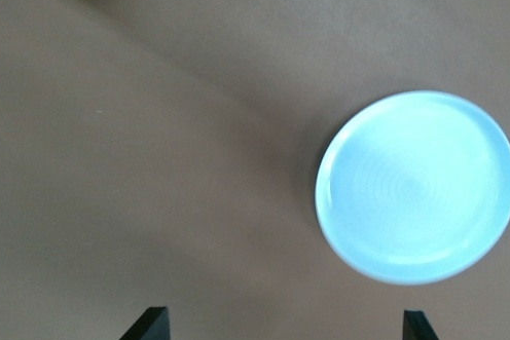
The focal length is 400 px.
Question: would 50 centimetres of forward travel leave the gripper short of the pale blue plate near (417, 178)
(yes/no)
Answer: No

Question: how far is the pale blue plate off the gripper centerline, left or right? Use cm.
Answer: 10.9 centimetres to the right

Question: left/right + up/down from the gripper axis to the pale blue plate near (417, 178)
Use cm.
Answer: 10.9 centimetres to the right, 3.2 centimetres up

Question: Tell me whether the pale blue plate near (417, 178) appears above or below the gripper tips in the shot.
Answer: Above

